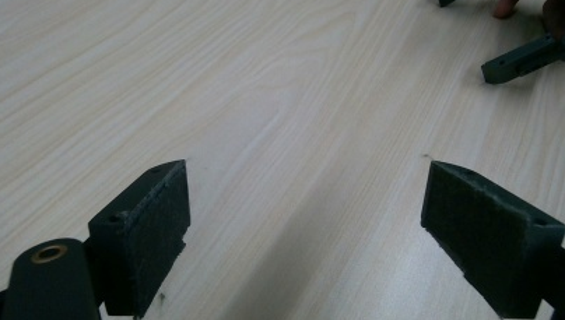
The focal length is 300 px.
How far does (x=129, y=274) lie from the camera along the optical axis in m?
0.066

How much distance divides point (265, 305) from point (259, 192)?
0.057 meters

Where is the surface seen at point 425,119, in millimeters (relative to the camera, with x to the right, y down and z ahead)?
(97, -28, 206)

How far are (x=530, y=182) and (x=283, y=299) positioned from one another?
0.558 ft

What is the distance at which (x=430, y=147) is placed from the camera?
0.195 m

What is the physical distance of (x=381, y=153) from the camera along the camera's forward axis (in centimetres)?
18.9

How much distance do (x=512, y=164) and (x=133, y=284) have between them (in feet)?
0.735

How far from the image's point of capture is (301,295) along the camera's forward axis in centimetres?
14.6

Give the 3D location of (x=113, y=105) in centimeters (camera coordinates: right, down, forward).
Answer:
(-10.6, -3.4, 18.7)

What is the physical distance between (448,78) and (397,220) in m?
0.127

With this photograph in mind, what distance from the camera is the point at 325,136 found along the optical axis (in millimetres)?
191

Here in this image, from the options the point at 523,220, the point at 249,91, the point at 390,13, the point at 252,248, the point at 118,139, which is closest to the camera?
the point at 523,220

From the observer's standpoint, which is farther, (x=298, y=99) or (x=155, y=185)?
(x=298, y=99)

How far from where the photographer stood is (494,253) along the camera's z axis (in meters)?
0.072

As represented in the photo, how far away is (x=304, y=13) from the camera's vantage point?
0.819 ft

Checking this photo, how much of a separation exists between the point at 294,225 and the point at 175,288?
0.214ft

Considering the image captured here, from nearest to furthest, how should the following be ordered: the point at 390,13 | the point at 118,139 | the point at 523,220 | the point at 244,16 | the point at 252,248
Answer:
the point at 523,220
the point at 252,248
the point at 118,139
the point at 244,16
the point at 390,13

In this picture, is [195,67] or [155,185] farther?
[195,67]

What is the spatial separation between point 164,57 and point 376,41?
16.3 centimetres

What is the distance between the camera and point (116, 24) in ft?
0.729

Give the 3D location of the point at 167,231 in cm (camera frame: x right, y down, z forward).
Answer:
(-3.1, 1.9, 8.1)

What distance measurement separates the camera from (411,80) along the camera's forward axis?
223 millimetres
